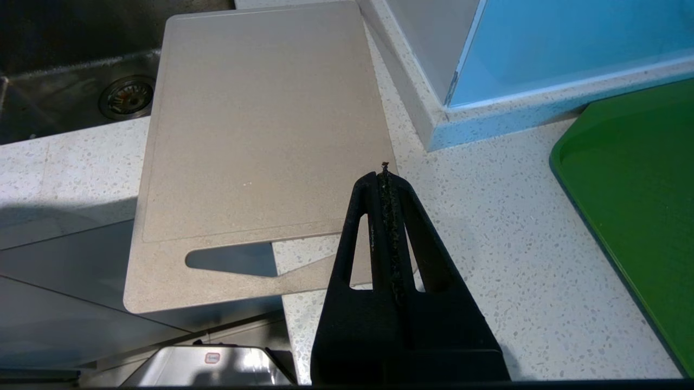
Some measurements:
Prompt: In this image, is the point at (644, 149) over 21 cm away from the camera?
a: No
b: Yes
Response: b

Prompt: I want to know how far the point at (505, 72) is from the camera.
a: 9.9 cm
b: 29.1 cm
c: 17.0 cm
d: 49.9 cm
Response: b

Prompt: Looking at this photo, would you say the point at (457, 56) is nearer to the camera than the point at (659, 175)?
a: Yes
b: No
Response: a

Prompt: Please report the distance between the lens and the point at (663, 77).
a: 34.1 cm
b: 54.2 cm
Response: a

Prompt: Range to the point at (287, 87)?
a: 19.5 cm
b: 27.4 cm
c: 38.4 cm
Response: c

